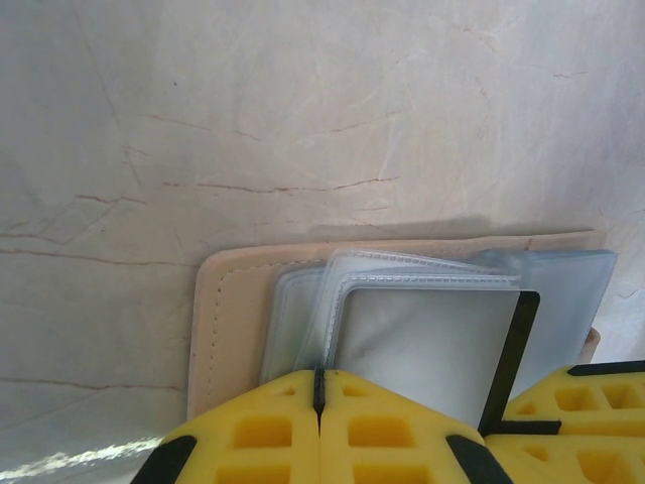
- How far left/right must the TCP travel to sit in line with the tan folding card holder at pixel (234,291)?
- Probably 1.7 cm to the left.
